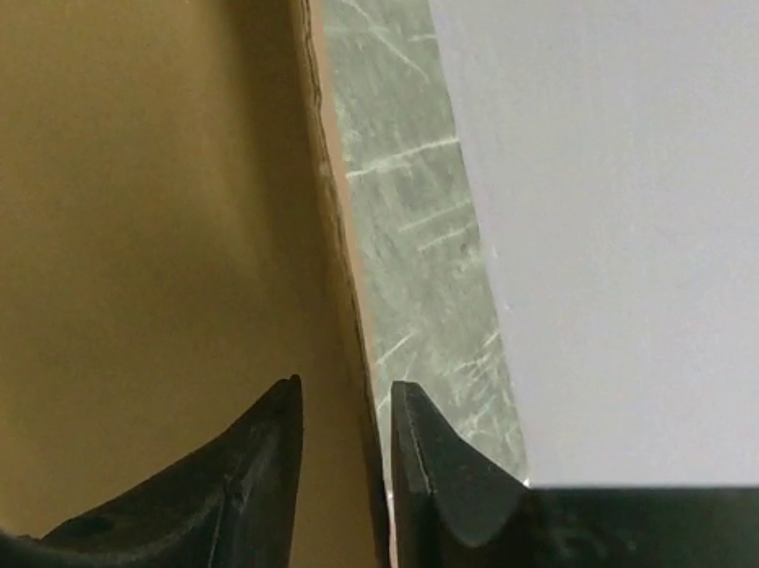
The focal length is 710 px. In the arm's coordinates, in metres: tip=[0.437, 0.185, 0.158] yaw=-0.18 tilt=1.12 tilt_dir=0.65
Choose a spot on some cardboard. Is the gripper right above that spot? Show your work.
Cardboard: at (8, 253)
Where the gripper would land: (169, 360)
Error right in the image ≈ -0.032 m
Error up in the image ≈ 0.030 m
Image right, in the arm's axes = (cos(yaw), sin(yaw)) = (cos(-0.18), sin(-0.18)) = (0.984, -0.179)
Image up, in the arm's axes = (-sin(yaw), cos(yaw)) = (0.179, 0.984)
Move = error right · image right + error up · image up = -0.032 · (0.984, -0.179) + 0.030 · (0.179, 0.984) = (-0.026, 0.035) m
Goal = tip + move = (0.437, 0.185) + (-0.026, 0.035) = (0.411, 0.220) m
Length of the move = √((-0.026)² + 0.035²) = 0.044 m
Lined up (within 0.02 m)? 0.044 ≥ 0.02, so no
